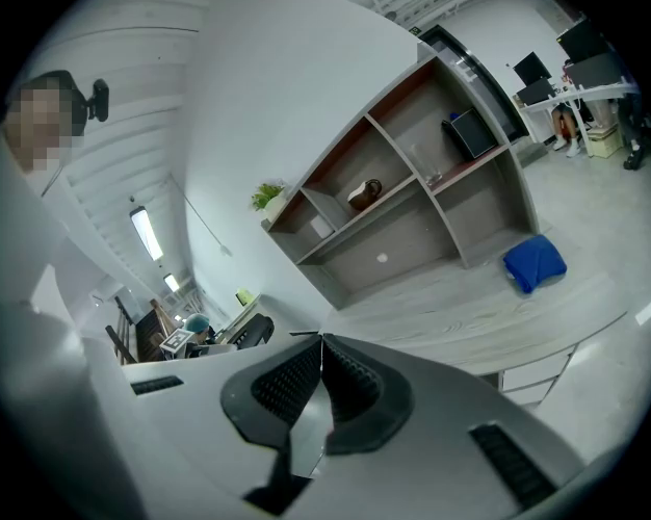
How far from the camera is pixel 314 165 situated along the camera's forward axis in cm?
46.3

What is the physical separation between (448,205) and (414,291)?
334 millimetres

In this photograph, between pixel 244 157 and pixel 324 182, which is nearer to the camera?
pixel 324 182

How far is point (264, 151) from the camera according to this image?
670mm

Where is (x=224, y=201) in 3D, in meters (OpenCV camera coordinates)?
(-0.794, -0.460, 1.069)

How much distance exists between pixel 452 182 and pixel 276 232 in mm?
737

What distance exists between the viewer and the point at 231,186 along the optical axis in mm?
933

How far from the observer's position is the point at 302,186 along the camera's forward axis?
0.525 meters

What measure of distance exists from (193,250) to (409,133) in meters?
3.175

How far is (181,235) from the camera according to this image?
91.16 inches

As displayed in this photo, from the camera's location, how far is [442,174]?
1.332ft

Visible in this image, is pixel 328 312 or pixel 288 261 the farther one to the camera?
pixel 328 312

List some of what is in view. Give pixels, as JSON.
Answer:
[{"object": "table", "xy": [483, 322]}]

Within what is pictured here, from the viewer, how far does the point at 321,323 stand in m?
1.401

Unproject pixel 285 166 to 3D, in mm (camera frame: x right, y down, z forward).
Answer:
(-191, -442, 672)

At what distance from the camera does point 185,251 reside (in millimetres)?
2705

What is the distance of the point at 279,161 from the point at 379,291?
0.780 m

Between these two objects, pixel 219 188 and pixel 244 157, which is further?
pixel 219 188
